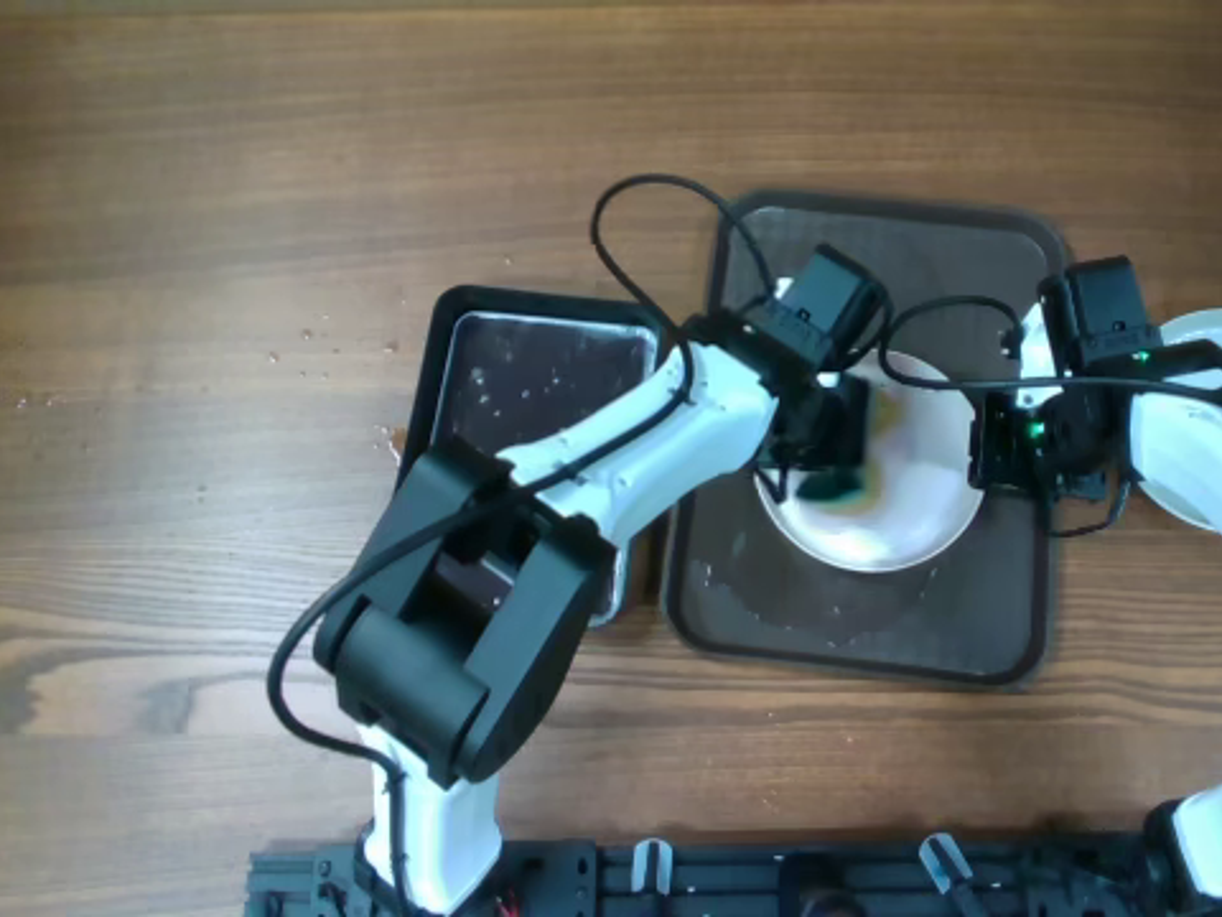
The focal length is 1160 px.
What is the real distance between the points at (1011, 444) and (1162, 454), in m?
0.200
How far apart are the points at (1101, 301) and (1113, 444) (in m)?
0.100
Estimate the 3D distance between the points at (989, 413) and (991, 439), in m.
0.018
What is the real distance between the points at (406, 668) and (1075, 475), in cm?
47.6
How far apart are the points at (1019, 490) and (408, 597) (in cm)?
47.3
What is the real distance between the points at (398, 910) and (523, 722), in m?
0.262
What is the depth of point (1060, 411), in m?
0.783
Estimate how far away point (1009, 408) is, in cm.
82.3
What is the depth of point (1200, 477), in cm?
58.9
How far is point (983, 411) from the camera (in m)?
0.824
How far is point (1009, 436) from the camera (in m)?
0.819
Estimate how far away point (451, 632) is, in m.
0.493
